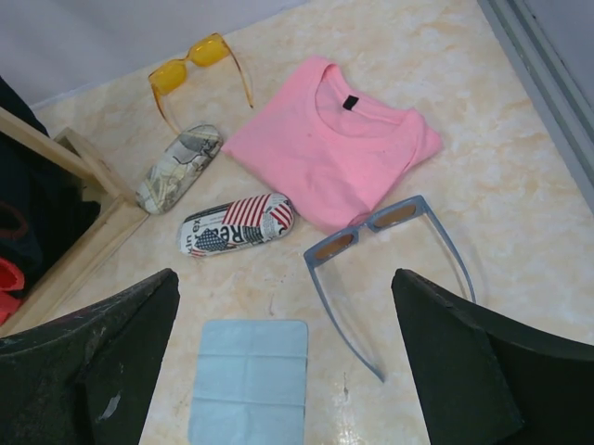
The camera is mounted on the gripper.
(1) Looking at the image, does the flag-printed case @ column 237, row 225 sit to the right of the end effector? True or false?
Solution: false
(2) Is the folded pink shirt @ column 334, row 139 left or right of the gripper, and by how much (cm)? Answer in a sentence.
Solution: The lateral offset of the folded pink shirt @ column 334, row 139 from the gripper fingertips is 5.3 centimeters right.
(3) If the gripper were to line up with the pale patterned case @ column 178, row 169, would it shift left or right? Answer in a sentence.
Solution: The lateral correction needed for the pale patterned case @ column 178, row 169 is to the left.
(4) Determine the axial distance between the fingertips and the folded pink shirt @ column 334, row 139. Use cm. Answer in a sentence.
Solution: Looking down the gripper's axis, the fingertips are behind the folded pink shirt @ column 334, row 139 by 30.6 centimeters.
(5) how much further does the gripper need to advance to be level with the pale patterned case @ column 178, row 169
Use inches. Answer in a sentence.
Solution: Along the gripper's pointing direction, the pale patterned case @ column 178, row 169 lies ahead of the fingertips by 12.5 inches.
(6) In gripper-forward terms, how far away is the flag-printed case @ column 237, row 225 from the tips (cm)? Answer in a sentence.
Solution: The approach-axis offset between the TCP and the flag-printed case @ column 237, row 225 is 20.6 centimeters.
